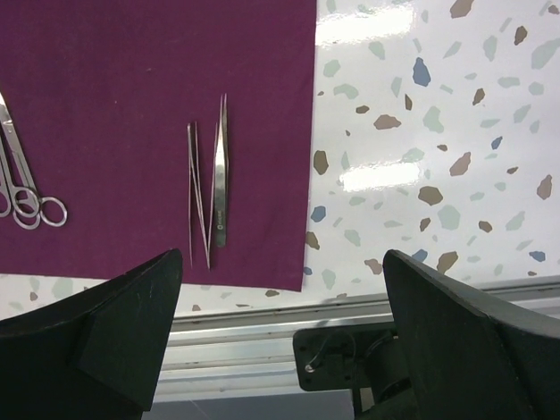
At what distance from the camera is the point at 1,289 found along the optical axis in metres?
0.359

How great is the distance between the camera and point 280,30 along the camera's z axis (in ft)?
0.872

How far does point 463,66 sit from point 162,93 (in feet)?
0.776

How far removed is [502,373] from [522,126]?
0.899 feet

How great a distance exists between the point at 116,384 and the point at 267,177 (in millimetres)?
225

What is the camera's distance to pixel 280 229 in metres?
0.315

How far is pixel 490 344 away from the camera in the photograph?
2.79 inches

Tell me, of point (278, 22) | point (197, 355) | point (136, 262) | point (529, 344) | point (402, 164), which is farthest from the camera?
point (197, 355)

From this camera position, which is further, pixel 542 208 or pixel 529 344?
pixel 542 208

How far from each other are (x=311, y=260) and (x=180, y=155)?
0.148 meters

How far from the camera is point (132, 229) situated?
32.5 centimetres

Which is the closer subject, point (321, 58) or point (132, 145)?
point (321, 58)

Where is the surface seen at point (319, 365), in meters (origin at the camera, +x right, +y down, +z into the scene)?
(0.040, 0.156, 0.350)

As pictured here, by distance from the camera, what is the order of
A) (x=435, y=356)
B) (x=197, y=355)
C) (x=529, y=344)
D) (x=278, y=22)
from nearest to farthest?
(x=529, y=344)
(x=435, y=356)
(x=278, y=22)
(x=197, y=355)

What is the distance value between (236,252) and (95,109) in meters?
0.170

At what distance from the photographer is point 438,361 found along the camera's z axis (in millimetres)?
95

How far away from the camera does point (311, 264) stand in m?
0.326

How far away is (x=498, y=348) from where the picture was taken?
6.8 centimetres

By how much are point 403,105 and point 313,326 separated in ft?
0.715

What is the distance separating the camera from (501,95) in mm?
269

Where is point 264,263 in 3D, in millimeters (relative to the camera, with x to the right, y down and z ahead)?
(-14, 49, 325)

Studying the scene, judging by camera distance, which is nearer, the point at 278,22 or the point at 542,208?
the point at 278,22

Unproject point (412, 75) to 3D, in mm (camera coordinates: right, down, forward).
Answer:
(102, -104, 269)
